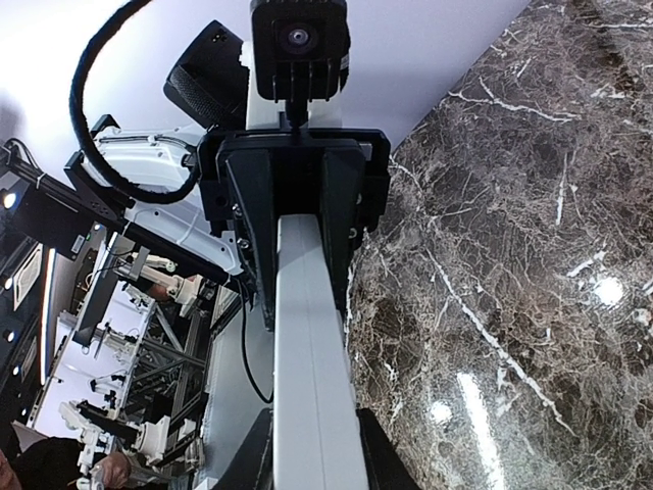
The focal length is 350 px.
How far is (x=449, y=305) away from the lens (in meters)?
0.350

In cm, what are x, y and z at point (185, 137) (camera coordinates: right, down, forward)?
(-13.0, -10.7, 31.7)

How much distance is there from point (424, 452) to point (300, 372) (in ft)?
0.897

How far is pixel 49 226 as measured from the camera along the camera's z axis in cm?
75.2

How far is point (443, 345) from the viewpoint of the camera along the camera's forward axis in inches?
13.04

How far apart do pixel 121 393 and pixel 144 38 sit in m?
3.489

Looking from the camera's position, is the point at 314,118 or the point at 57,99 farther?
the point at 57,99

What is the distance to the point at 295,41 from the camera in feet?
0.389

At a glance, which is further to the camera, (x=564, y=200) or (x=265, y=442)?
(x=564, y=200)

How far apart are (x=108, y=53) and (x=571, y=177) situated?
2.411 ft

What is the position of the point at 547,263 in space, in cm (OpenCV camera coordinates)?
(20.8, 1.6, 26.8)

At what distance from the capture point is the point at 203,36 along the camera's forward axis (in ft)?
0.629

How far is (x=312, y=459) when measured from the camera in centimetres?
6.5

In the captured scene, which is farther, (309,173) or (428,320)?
(428,320)

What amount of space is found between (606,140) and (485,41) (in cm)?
35.1

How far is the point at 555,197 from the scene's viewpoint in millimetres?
286

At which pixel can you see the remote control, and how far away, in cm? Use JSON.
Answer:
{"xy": [307, 347], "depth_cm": 9.5}

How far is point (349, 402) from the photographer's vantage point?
78 mm
